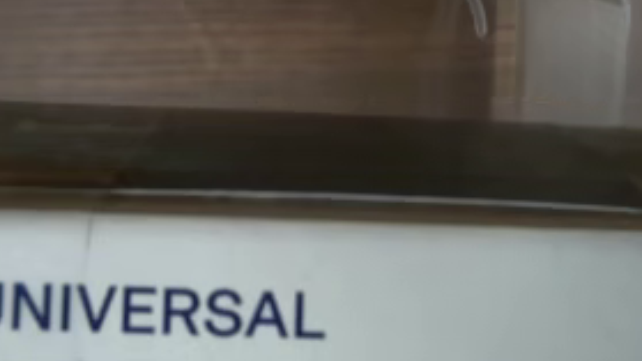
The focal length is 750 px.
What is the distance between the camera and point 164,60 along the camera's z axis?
8.19 inches

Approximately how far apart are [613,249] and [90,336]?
0.04m

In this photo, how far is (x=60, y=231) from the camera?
54 millimetres

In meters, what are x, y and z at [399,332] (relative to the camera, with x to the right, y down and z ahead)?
(0.006, 0.011, 0.054)

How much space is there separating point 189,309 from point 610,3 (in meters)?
0.19

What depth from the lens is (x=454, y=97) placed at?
0.22 meters

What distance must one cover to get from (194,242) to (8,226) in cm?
1.3

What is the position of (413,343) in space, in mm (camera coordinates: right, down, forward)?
(7, 12, 54)

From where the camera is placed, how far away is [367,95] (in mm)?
216

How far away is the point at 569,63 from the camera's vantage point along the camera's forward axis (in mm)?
217

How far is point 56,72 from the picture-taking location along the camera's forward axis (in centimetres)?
20.7

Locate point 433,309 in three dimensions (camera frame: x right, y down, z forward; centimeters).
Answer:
(0.8, 0.9, 5.4)

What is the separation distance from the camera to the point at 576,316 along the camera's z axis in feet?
0.18

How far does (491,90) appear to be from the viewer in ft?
0.72

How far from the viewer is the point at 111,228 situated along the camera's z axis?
5.4 centimetres
